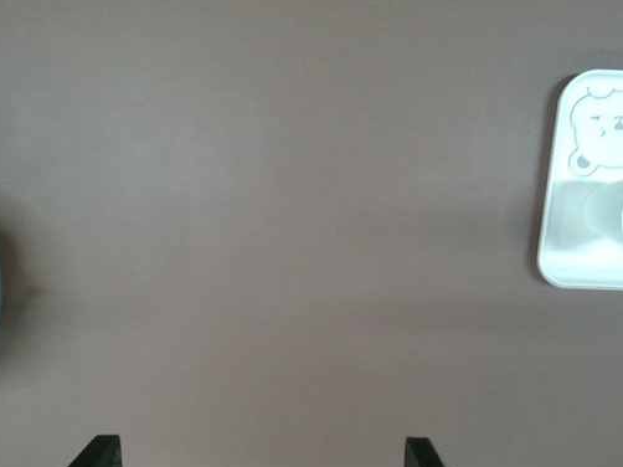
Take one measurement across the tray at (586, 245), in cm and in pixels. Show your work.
Real span ≈ 22.7 cm
Edge pixels: (611, 70), (611, 290)
Span in pixels = 290 - 70 = 220 px
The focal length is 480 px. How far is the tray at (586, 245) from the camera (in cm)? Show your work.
Distance from the camera = focal length × real span / span in pixels = 480 × 22.7 / 220 = 49.5 cm
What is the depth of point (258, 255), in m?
0.534
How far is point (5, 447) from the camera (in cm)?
59.1
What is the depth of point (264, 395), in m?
0.566
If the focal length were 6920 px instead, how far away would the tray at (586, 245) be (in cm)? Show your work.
Distance from the camera = focal length × real span / span in pixels = 6920 × 22.7 / 220 = 714.0 cm
